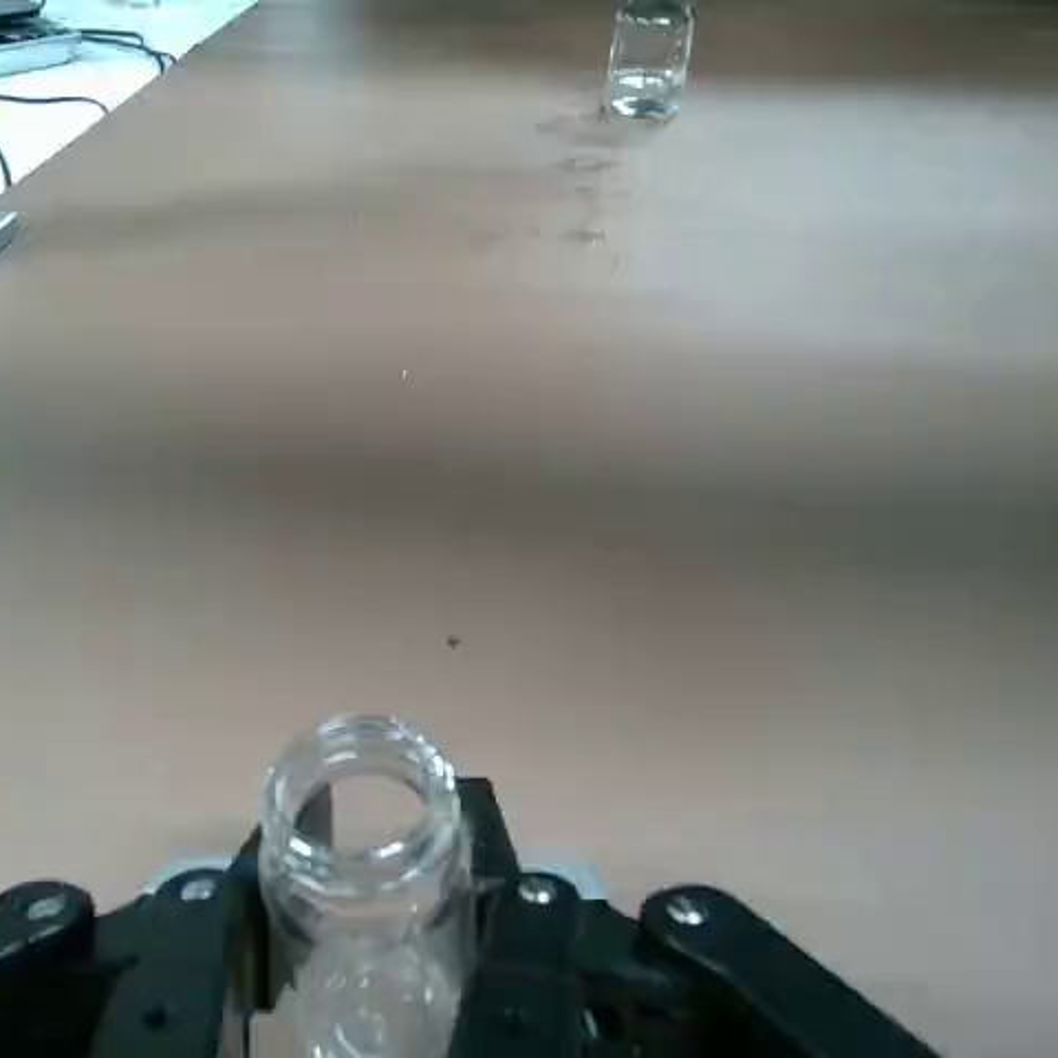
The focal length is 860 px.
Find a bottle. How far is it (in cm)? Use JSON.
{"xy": [373, 920], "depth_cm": 11.4}
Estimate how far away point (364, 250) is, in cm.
44.8
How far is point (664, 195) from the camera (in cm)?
51.2
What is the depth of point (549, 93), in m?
0.675
